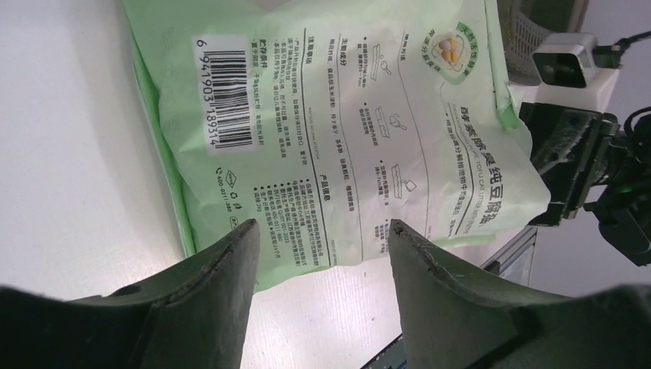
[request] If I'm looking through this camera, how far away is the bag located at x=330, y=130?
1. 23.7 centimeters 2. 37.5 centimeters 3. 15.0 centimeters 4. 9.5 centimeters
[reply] 1. 23.7 centimeters
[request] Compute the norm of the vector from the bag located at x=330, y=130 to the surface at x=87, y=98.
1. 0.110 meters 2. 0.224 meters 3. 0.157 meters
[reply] 3. 0.157 meters
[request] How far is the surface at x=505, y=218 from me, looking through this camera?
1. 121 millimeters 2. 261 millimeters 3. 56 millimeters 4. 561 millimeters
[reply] 2. 261 millimeters
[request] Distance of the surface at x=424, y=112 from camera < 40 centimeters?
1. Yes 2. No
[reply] 1. Yes
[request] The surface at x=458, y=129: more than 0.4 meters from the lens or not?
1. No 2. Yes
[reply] 1. No
